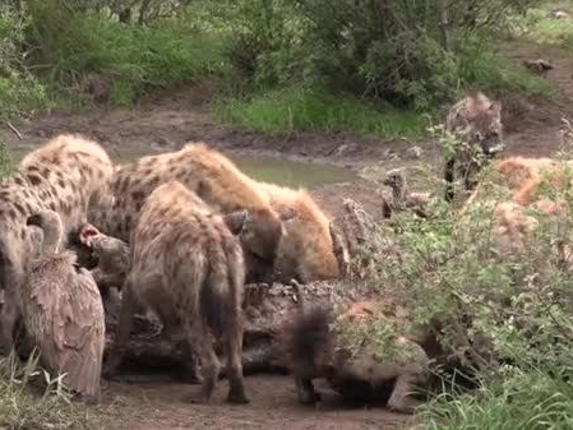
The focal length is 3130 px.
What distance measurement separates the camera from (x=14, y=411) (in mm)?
10709

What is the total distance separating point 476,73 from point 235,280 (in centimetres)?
1706

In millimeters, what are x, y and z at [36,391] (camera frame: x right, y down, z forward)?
(-943, 664, 11803)

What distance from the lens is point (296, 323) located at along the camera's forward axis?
12.4 m

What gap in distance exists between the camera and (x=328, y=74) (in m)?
28.5

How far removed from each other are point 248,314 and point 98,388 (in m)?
2.13

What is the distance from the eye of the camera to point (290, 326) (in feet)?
41.1

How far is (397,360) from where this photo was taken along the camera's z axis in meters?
11.8

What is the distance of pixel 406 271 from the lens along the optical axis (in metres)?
10.5

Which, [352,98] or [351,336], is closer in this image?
[351,336]

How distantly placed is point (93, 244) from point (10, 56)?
0.92m

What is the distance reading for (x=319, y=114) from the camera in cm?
2775

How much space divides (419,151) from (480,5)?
17636mm

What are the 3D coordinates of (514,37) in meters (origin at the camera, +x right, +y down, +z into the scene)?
(2.61, -2.03, 35.84)

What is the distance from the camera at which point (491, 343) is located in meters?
10.7

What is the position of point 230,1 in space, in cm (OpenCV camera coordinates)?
(-56, -212, 3123)

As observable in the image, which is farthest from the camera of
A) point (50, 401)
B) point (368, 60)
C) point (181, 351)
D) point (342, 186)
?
point (368, 60)

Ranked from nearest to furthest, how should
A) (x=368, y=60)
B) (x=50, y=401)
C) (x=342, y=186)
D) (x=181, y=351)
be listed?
(x=50, y=401) < (x=181, y=351) < (x=342, y=186) < (x=368, y=60)

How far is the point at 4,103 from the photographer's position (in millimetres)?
13339

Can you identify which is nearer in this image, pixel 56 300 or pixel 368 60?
pixel 56 300

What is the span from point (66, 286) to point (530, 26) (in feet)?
68.7

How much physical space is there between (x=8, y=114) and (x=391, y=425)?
8.79ft

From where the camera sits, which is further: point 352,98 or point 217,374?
point 352,98
